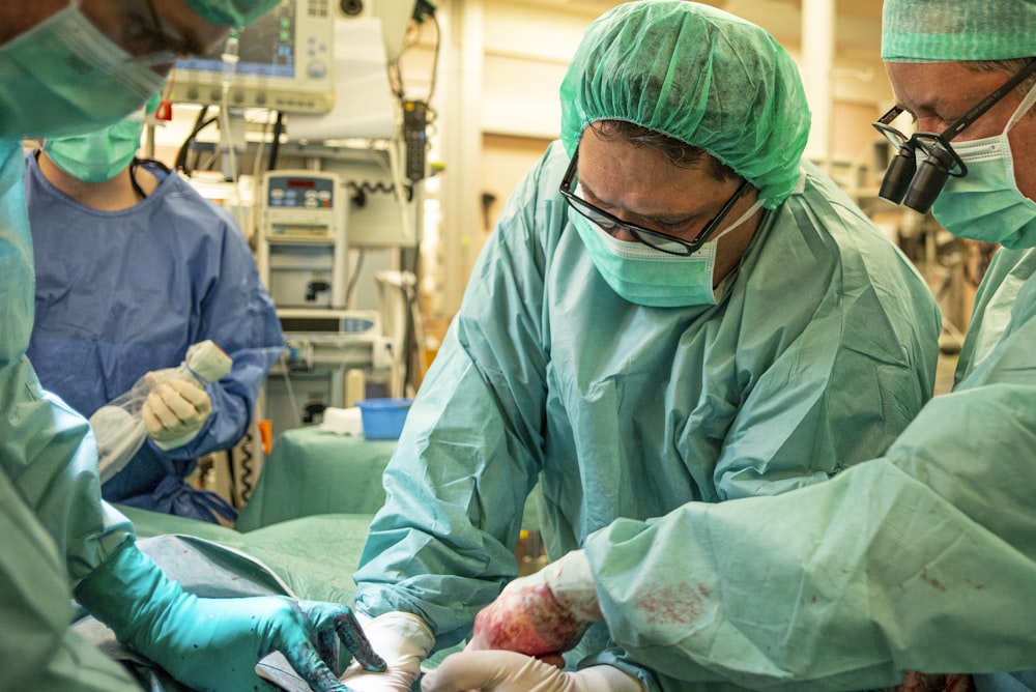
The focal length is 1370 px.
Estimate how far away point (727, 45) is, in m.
1.240
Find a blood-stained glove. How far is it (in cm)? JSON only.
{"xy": [541, 610], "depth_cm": 117.0}
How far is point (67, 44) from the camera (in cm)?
88.6
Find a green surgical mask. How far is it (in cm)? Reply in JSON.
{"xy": [654, 266], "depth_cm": 129.5}
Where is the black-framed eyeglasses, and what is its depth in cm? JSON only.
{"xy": [639, 230], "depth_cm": 127.9}
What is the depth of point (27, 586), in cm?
86.0
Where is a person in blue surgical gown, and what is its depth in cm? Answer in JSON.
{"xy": [145, 305], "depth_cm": 194.6}
